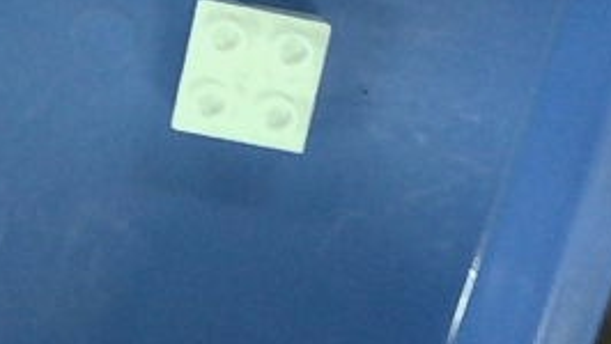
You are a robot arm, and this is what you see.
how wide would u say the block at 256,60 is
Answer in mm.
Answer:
~32 millimetres
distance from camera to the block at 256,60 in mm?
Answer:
~252 millimetres
